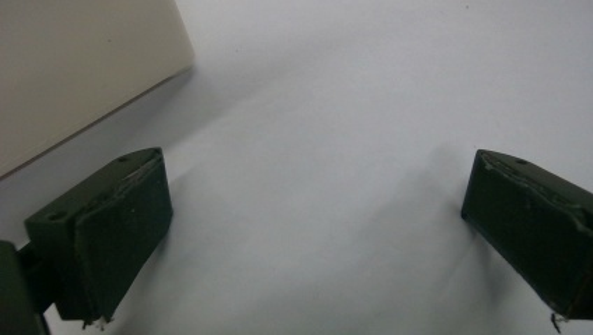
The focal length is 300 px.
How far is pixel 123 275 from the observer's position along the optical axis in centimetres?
6.5

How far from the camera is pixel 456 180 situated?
0.335 ft

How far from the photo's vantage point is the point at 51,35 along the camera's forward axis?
3.06 inches

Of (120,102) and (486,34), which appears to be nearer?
(120,102)

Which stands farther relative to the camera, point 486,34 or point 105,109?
point 486,34

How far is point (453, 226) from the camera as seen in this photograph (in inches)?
3.78

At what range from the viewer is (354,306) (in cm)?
8.5

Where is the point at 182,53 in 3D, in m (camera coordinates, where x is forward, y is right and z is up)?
(0.108, -0.040, 0.041)

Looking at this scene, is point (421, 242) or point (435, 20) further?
point (435, 20)

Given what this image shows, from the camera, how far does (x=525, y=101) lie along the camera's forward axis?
117 millimetres

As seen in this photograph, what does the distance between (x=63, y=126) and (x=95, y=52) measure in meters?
0.028

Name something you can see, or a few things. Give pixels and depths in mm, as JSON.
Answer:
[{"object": "box", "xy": [77, 69], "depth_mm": 88}]

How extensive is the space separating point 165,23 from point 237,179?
0.055 m

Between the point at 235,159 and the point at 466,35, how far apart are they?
0.112 meters

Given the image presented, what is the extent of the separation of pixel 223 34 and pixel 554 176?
0.391ft

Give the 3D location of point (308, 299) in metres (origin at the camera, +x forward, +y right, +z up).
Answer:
(0.086, 0.004, -0.038)

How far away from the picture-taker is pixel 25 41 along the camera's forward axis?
0.075 meters

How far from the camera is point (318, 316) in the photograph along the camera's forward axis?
8.4 centimetres
